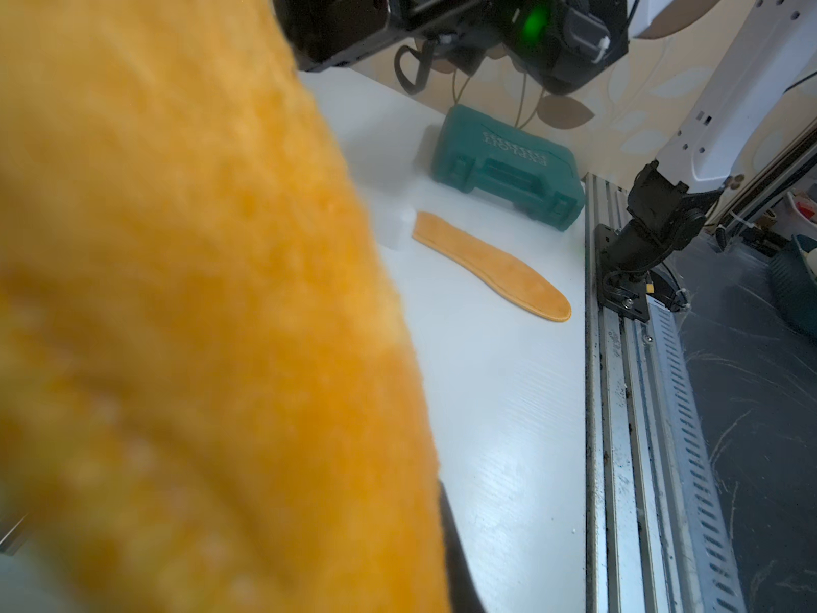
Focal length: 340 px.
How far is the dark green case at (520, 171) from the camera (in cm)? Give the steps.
Real span ≈ 23.7 cm
Edge pixels: (439, 139), (584, 197)
Span in pixels = √((584 − 439)² + (197 − 139)²) = 156 px
Distance from the camera = focal length × real span / span in pixels = 340 × 23.7 / 156 = 51.7 cm
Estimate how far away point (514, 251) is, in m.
0.479
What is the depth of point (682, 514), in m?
0.301
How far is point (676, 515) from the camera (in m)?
0.298
